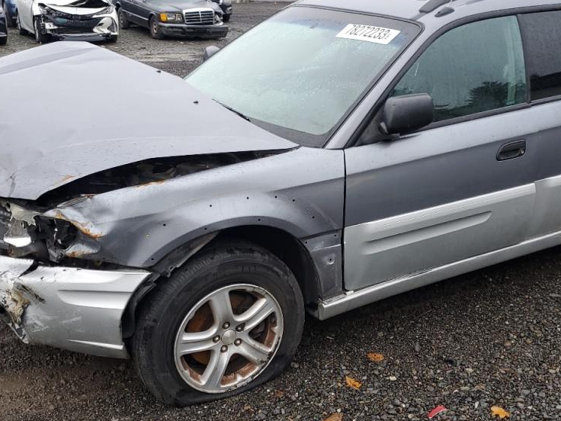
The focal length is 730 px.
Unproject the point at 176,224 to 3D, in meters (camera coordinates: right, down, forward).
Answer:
(-0.42, 0.06, 2.97)

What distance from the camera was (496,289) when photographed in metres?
4.31

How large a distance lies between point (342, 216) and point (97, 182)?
3.54ft

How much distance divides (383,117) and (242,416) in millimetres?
1495

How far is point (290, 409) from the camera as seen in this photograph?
324 cm

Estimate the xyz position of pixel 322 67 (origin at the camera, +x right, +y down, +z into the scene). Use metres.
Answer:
(0.22, -0.75, 3.78)

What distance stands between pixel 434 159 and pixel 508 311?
113 centimetres

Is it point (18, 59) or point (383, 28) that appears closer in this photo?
point (383, 28)

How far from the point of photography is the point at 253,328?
3.31 meters

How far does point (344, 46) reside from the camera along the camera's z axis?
12.5ft

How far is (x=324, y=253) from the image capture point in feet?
10.9

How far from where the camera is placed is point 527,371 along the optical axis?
11.3 feet

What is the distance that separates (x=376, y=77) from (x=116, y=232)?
57.1 inches

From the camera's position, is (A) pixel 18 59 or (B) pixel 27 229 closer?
(B) pixel 27 229

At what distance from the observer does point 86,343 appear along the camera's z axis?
3043 mm

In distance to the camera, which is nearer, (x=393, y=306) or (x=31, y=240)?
(x=31, y=240)

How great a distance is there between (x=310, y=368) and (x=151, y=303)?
935 millimetres

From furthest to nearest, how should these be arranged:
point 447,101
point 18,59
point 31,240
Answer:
1. point 18,59
2. point 447,101
3. point 31,240

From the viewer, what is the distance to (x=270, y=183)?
3170 mm

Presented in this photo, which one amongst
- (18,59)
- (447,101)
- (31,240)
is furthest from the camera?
(18,59)

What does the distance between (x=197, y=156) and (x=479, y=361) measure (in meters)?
1.71

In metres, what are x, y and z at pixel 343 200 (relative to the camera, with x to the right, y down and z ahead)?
(0.29, -0.04, 3.30)

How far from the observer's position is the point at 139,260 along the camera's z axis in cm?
294
